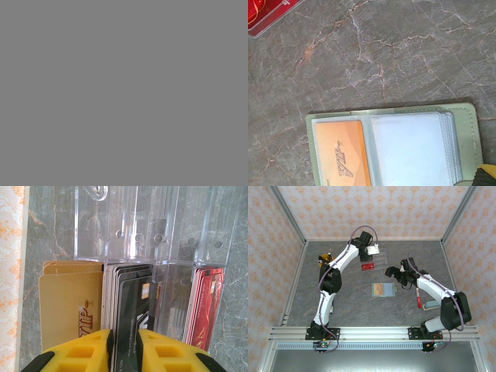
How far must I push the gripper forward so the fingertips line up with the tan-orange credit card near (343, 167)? 9.9 cm
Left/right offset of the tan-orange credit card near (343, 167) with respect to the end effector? 0.5 cm left
